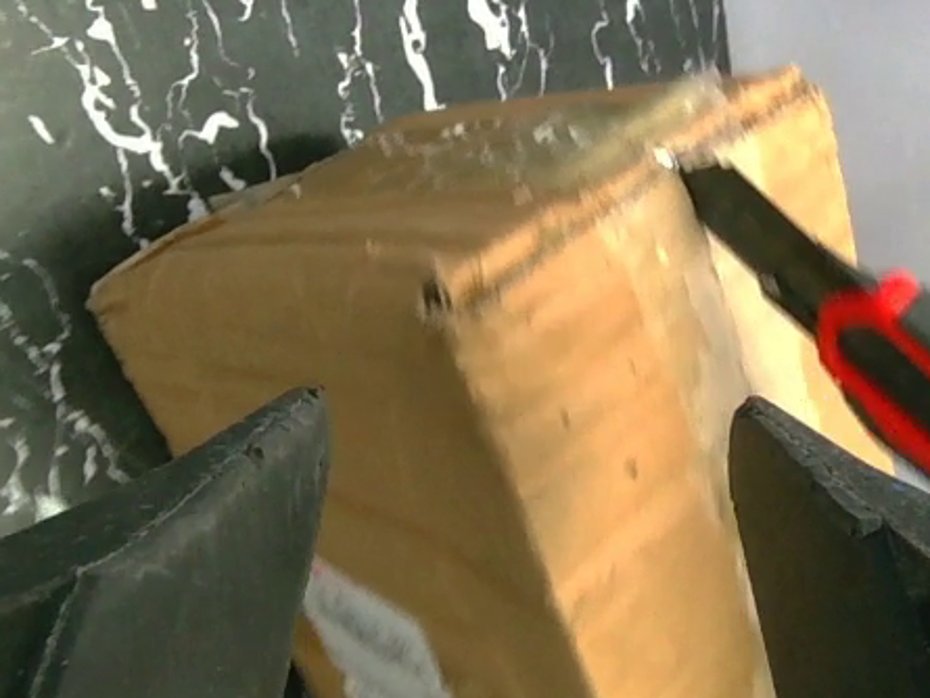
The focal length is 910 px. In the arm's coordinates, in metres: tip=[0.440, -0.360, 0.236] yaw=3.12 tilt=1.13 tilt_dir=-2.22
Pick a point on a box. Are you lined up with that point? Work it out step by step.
Box: pixel (479, 276)
Spot straight below the gripper: (464, 406)
Gap right in the image ≈ 0.002 m
Gap up in the image ≈ 0.023 m
Image right, in the arm's axes = (cos(yaw), sin(yaw)) = (cos(3.12), sin(3.12)) = (-1.000, 0.022)
Image up, in the arm's axes = (-sin(yaw), cos(yaw)) = (-0.022, -1.000)
Move = gap right * image right + gap up * image up = 0.002 * (-1.000, 0.022) + 0.023 * (-0.022, -1.000) = (-0.003, -0.023) m
Goal = tip + move = (0.440, -0.360) + (-0.003, -0.023) = (0.437, -0.383) m
Distance to move = sqrt((-0.003)^2 + (-0.023)^2) = 0.023 m
Lined up (within 0.02 m)? 0.023 >= 0.02, so no
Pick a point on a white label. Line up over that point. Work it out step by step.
White label: pixel (375, 638)
Spot straight below the gripper: (464, 406)
Gap right in the image ≈ 0.050 m (as if seen from straight overhead; perspective puts the point's pixel left of the landing spot)
Gap up in the image ≈ -0.081 m
Image right, in the arm's axes = (cos(yaw), sin(yaw)) = (cos(3.12), sin(3.12)) = (-1.000, 0.022)
Image up, in the arm's axes = (-sin(yaw), cos(yaw)) = (-0.022, -1.000)
Move = gap right * image right + gap up * image up = 0.050 * (-1.000, 0.022) + (-0.081) * (-0.022, -1.000) = (-0.048, 0.082) m
Goal = tip + move = (0.440, -0.360) + (-0.048, 0.082) = (0.392, -0.278) m
Distance to move = sqrt((-0.048)^2 + 0.082^2) = 0.095 m
Lined up to begin with (within 0.02 m)? 0.095 >= 0.02, so no
